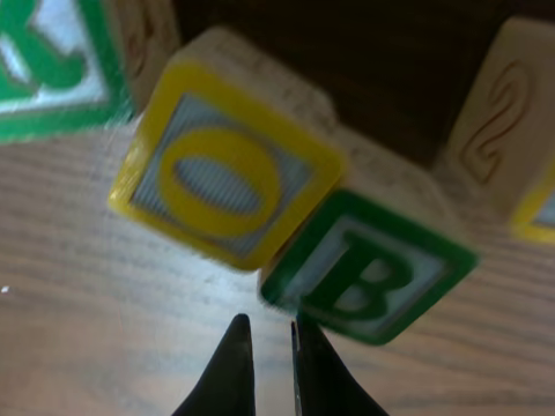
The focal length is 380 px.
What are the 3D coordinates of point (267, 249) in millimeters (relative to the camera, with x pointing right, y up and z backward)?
(-2, -7, -65)

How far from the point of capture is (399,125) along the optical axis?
0.08m

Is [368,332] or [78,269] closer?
[368,332]

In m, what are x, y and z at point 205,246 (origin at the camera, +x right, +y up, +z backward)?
(-0.013, -0.007, -0.066)

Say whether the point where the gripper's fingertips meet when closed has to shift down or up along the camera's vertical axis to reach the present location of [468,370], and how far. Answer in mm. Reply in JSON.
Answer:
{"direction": "down", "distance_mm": 21}

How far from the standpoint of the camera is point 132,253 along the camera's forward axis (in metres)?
0.11

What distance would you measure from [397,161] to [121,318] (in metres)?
0.10

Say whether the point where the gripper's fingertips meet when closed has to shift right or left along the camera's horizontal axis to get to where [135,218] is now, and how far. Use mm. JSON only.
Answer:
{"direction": "left", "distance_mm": 20}

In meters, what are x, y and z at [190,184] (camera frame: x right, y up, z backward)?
(-0.014, 0.004, -0.059)

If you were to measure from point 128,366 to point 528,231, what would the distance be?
13.4 cm

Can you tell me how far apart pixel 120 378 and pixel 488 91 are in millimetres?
151

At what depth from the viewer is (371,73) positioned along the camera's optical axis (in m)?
0.08

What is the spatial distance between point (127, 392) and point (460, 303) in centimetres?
12.7

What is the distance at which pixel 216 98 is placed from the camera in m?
0.05

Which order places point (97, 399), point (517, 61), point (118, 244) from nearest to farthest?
point (517, 61), point (118, 244), point (97, 399)

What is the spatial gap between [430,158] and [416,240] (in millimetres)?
32

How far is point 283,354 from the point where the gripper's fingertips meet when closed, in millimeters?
38

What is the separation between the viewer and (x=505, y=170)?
64mm

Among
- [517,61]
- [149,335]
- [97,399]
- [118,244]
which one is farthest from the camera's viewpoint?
[97,399]

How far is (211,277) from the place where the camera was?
0.365ft

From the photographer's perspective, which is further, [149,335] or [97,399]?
[97,399]

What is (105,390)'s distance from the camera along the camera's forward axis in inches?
5.77

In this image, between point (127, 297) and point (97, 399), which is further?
point (97, 399)

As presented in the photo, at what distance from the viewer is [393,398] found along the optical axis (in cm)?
14.0

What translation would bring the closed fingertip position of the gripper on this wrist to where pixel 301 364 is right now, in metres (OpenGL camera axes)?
(0.009, 0.004, 0.022)

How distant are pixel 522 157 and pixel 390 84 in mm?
30

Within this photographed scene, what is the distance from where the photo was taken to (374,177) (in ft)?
0.22
